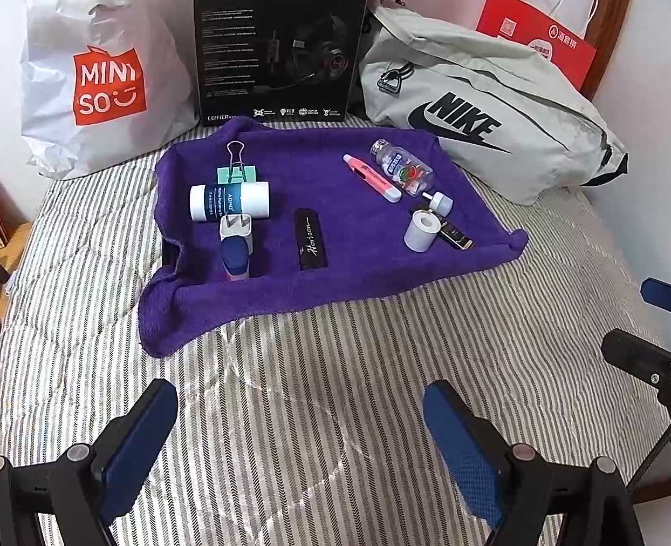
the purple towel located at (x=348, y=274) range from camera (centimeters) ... 26
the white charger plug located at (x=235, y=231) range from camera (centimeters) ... 27
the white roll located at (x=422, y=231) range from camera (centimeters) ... 31
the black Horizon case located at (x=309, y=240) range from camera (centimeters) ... 30
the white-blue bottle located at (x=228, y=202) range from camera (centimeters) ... 29
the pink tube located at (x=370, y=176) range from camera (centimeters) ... 37
